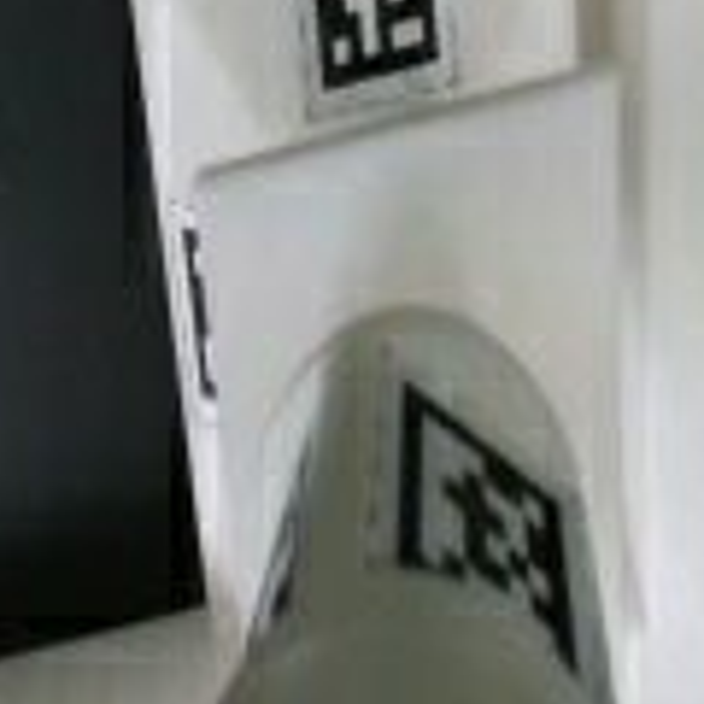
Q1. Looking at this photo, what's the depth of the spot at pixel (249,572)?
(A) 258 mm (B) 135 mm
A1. B

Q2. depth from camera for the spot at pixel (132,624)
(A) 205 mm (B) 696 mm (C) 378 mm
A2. A

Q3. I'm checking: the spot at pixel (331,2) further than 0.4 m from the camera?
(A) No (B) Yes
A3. A

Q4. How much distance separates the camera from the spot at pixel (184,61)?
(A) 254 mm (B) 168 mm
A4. B

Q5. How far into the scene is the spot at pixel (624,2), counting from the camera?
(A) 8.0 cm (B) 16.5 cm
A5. B

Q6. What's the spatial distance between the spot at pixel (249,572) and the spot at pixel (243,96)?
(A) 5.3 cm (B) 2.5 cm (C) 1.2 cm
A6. A

